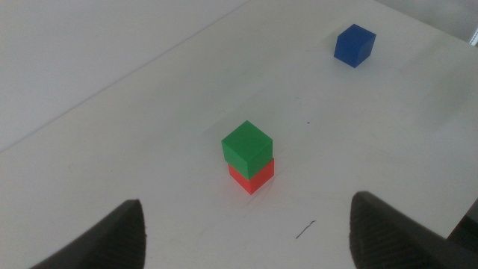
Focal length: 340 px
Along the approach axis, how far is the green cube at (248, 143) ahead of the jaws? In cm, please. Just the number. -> 32.1
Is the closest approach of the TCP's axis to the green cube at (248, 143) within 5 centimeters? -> No.
